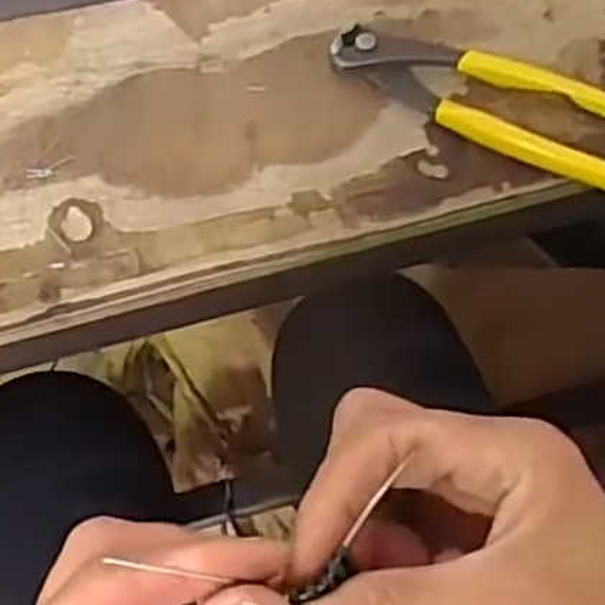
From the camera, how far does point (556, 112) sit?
0.434m

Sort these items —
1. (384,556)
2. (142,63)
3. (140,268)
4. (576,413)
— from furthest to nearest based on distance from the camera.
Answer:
1. (576,413)
2. (142,63)
3. (140,268)
4. (384,556)

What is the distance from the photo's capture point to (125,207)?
0.417m

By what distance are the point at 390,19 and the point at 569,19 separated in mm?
85

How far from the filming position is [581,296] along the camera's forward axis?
1.054 meters

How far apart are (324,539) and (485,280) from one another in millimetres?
909

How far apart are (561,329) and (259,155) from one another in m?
0.720

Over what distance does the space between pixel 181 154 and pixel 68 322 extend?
97 millimetres

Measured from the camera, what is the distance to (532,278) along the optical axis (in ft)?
3.550

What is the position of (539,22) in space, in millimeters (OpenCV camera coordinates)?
(114, -136, 455)

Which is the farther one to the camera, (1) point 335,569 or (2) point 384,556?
(2) point 384,556

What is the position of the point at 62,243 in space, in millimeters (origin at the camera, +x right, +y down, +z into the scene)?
(-109, -27, 408)

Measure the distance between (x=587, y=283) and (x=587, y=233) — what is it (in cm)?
17.6

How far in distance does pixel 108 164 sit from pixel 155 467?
16.3cm

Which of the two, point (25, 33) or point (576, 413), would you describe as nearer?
point (25, 33)

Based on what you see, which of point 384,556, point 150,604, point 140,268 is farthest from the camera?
point 140,268

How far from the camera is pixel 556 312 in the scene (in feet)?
3.516

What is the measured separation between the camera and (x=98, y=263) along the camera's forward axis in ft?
1.329

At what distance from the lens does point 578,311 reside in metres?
1.058

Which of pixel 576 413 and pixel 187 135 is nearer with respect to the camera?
pixel 187 135

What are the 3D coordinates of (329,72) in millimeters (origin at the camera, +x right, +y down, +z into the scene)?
(13, -111, 442)

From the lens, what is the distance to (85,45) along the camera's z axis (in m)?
0.451

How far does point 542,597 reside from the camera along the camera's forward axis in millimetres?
227
